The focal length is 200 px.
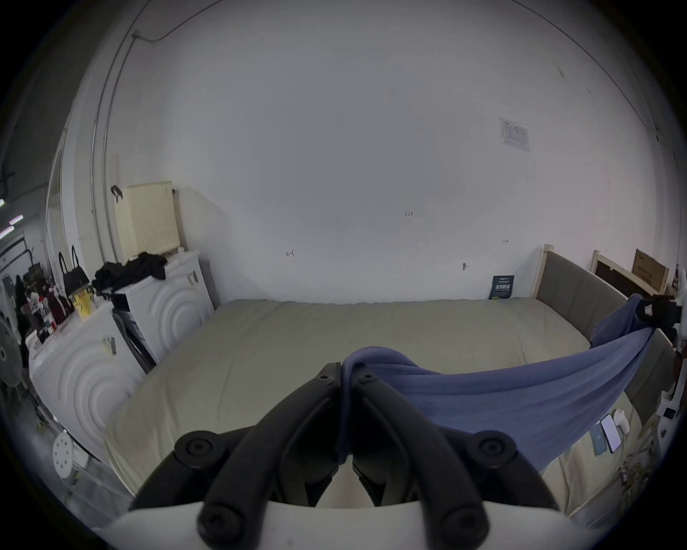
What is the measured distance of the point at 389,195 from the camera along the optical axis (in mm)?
947

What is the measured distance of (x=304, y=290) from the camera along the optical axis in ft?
3.93

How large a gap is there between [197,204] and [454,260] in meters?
1.62

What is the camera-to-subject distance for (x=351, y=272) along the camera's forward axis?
1121mm

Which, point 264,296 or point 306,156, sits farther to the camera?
point 264,296

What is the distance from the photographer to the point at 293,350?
30.11 inches

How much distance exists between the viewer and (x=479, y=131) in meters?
0.73

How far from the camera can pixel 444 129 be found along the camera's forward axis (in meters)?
0.77

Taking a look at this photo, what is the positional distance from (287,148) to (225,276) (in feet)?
2.96

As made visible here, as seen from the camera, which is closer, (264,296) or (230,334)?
(230,334)

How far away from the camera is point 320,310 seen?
103.3 cm

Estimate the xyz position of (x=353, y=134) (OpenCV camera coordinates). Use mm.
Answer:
(51, -689, 848)

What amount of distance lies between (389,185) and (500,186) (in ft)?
2.09

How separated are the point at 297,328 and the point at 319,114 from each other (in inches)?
41.81

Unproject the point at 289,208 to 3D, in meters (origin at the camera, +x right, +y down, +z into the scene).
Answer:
(-0.289, -0.354, 1.029)

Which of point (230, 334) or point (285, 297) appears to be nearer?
point (230, 334)

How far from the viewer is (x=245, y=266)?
1191 millimetres

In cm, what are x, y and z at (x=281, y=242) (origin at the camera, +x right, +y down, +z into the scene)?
(-34.9, -18.1, 110.7)

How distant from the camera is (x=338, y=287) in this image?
116.2 centimetres

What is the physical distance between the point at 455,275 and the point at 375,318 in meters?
0.54

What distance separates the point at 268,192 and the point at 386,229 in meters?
0.66
